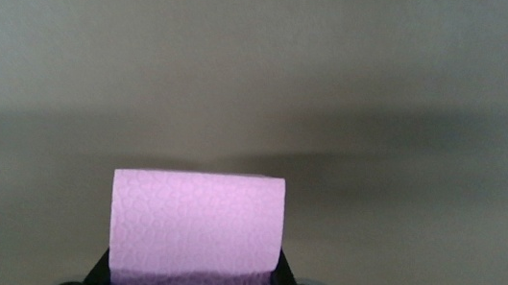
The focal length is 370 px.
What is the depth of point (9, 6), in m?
0.245
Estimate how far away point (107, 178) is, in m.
0.266
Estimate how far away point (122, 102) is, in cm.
25.8
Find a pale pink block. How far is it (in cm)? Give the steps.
Location: (177, 222)
Endpoints: (111, 219), (282, 229)
Apparent size = √((282 − 111)² + (229 − 219)²) = 171 px
True size ≈ 5.8 cm
Distance = focal length × true size / apparent size = 370 × 5.8 / 171 = 12.5 cm
